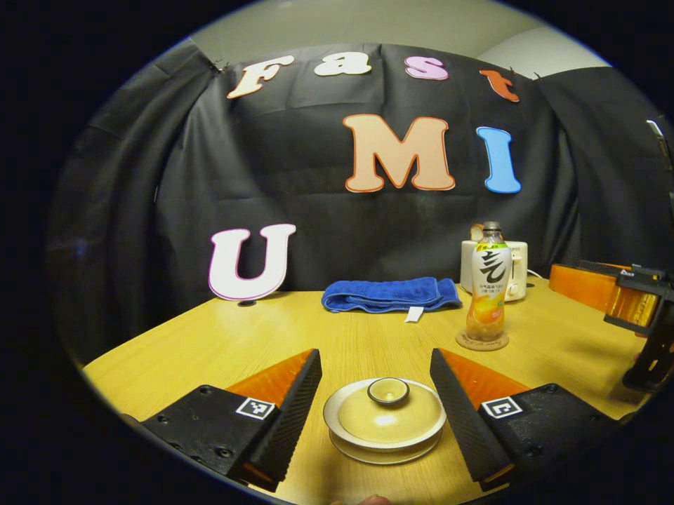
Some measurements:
camera to the surface at (547, 371) distance pls
Use a full sentence. Relative to the camera, the surface at (547, 371) sits at a depth of 15.1 centimetres.
The surface at (309, 337) farther than the surface at (419, 376) by? Use a full sentence. From the camera, the surface at (309, 337) is more distant than the surface at (419, 376) by 15.3 centimetres.
What distance separates the surface at (486, 250) from the camera? Use a full sentence. In this image, the depth of the surface at (486, 250) is roughly 27.5 centimetres.
Estimate the camera's range to the surface at (392, 95). Use a full sentence. The distance from the camera to the surface at (392, 95) is 65.2 centimetres.
What is the distance between the camera and the surface at (433, 123)? Use a full sentence. The depth of the surface at (433, 123) is 64.0 centimetres.
How much distance separates the camera from the surface at (232, 161)? Use a full sentence. The depth of the surface at (232, 161) is 79.5 centimetres.
